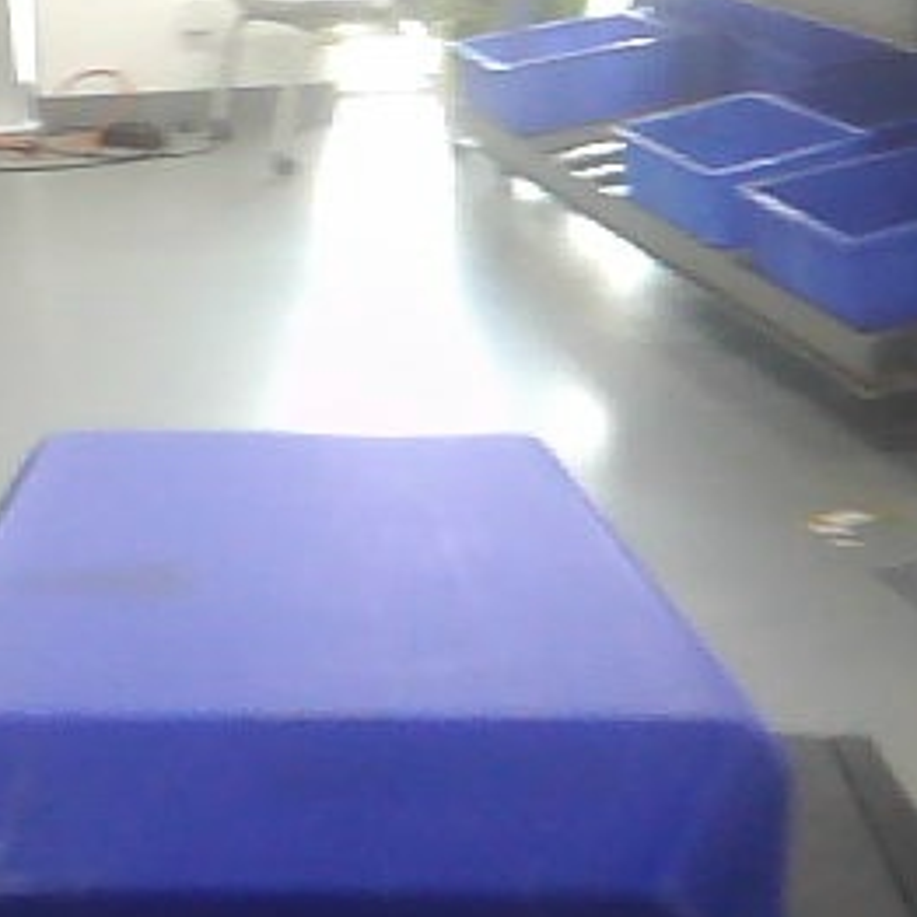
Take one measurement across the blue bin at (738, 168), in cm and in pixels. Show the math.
True size ≈ 43.6 cm
Edge pixels: (631, 199), (863, 134)
Apparent size = √((863 - 631)² + (199 - 134)²) = 241 px
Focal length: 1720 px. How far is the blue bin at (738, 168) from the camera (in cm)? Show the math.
Depth = focal length · true size / apparent size = 1720 · 43.6 / 241 = 311.2 cm
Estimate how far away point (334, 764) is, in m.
0.081
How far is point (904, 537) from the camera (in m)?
2.526
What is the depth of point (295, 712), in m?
0.084
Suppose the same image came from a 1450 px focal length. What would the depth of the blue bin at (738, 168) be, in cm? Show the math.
Depth = focal length · true size / apparent size = 1450 · 43.6 / 241 = 262.3 cm
